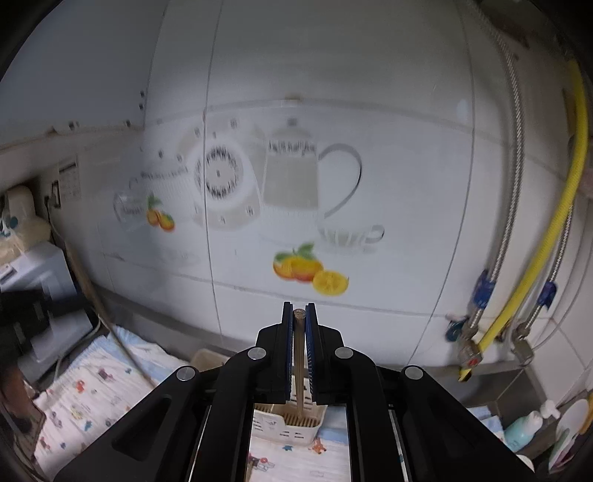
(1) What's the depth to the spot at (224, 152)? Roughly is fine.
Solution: 25 centimetres.
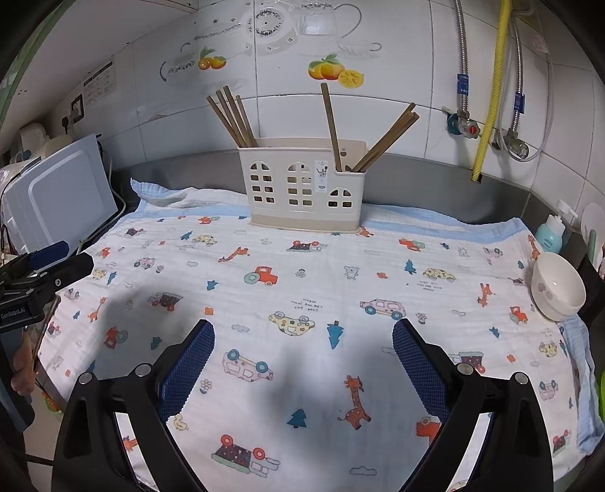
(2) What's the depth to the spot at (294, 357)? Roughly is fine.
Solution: 22 centimetres.
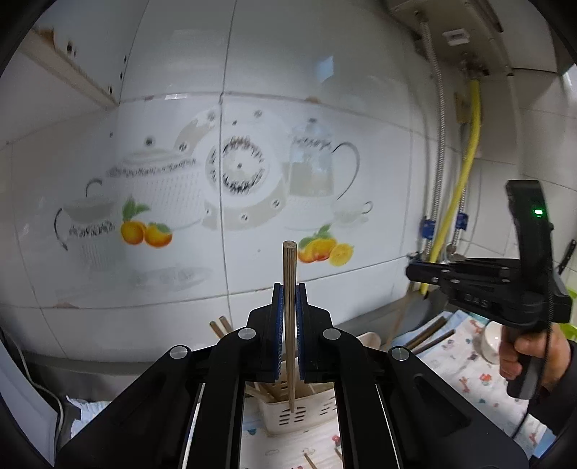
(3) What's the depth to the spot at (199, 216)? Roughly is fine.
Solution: 24 centimetres.
